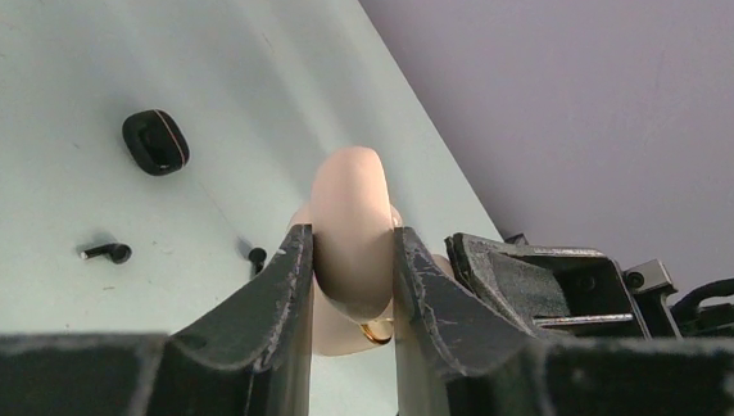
- Could you tell me how far apart the spot at x=125, y=271 and the spot at x=289, y=364 really are (centimetres)?
- 34.6 centimeters
- What is the depth value of the spot at x=679, y=57 (centimetres)?
- 67.9 centimeters
- What is the distance between the camera and the spot at x=543, y=111 (centimetres)?
- 78.3 centimeters
- Quick one: depth of the spot at x=125, y=271 (centimetres)?
- 39.4 centimeters
- Depth-wise, which is further back, the spot at x=289, y=364 or the spot at x=359, y=30?
- The spot at x=359, y=30
- From where this photo was taken, how far away is the spot at x=598, y=317 (centimetres)?
- 18.9 centimeters
- Is the spot at x=10, y=166 nearer than 20 centimeters to the camera or not?
- No
- what is distance between the spot at x=679, y=57 and the spot at x=10, y=166
(in centimetres)
- 72.3 centimeters
